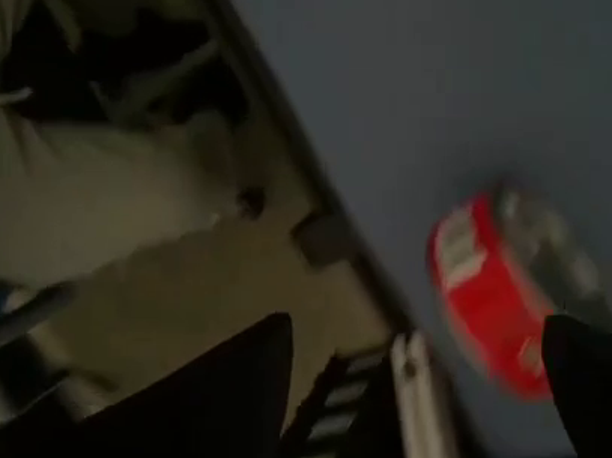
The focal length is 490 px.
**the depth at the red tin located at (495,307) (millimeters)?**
About 157 millimeters.

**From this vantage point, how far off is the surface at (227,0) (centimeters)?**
About 23.1 centimeters.

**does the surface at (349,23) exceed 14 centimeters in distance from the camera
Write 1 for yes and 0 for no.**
1

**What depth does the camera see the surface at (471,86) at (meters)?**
About 0.201 meters.

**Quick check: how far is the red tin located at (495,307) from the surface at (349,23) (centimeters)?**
About 13.5 centimeters.

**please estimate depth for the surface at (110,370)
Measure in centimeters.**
About 164.6 centimeters.

